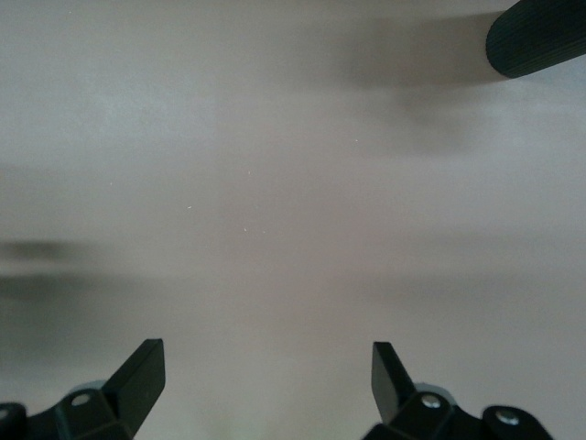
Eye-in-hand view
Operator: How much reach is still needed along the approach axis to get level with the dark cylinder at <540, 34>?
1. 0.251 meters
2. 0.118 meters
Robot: 1. 0.251 meters
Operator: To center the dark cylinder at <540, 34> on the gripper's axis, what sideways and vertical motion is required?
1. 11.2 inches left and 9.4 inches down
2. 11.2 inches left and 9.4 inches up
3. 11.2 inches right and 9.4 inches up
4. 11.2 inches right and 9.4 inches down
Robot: 3. 11.2 inches right and 9.4 inches up
